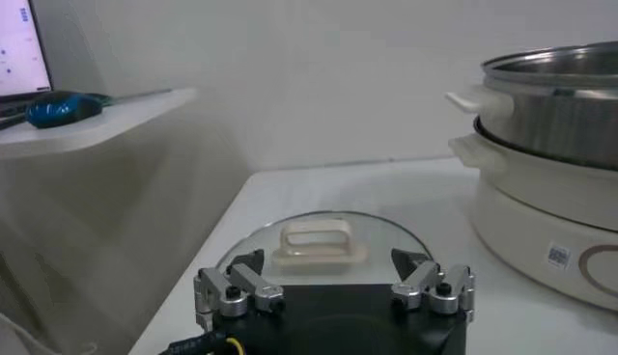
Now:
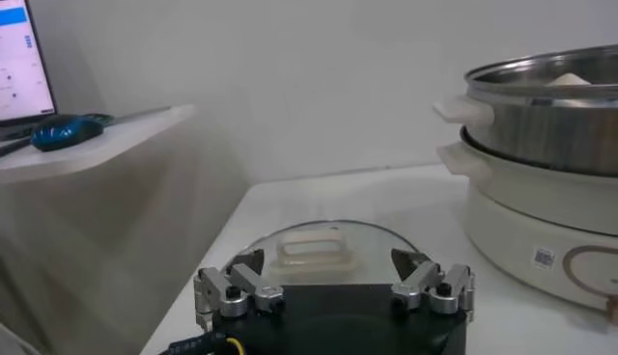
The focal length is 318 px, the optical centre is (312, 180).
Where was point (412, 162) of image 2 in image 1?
[417, 155]
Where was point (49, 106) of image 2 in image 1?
[45, 83]
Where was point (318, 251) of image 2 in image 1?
[322, 241]
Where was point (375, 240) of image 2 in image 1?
[379, 233]
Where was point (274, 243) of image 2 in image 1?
[277, 232]
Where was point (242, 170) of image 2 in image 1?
[244, 157]
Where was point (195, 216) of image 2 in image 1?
[194, 203]
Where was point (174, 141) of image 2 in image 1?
[174, 125]
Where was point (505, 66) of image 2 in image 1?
[525, 57]
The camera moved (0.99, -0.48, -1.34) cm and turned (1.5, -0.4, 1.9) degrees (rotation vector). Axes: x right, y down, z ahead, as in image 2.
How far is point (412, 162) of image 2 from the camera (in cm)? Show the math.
In image 1: (417, 155)
Lens distortion: small
With the camera's turn undone = (417, 155) rotated by (-1.5, 0.4, -1.9) degrees = (419, 160)
Parallax in x = 419 - 412 = 7 px, too small to triangulate
Estimated depth ≈ 70.5 cm
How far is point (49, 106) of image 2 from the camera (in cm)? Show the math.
In image 1: (45, 83)
Lens distortion: small
With the camera's turn undone = (45, 83) rotated by (-1.5, 0.4, -1.9) degrees = (48, 101)
Parallax in y = 101 - 106 = -5 px, too small to triangulate
Estimated depth ≈ 61.7 cm
